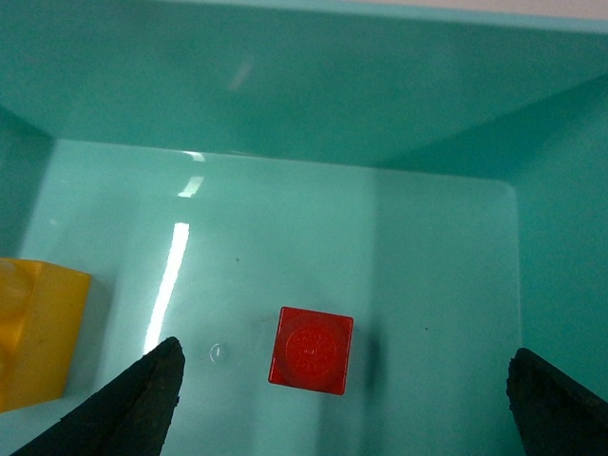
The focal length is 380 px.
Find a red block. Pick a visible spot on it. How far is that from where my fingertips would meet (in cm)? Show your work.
Where the fingertips would meet: pixel (341, 323), depth: about 10.1 cm
Red block: pixel (311, 350), depth: about 13.8 cm
Ahead = object depth - fingertip depth = 13.8 - 10.1 = 3.7 cm
Right of the fingertips: about -0.8 cm
Down from the fingertips: about 1.8 cm
Distance = sqrt(ahead^2 + right^2 + down^2) = sqrt(3.7^2 + (-0.8)^2 + 1.8^2) = 4.2 cm
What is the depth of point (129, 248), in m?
0.203
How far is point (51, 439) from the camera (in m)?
0.066
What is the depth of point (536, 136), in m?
0.166
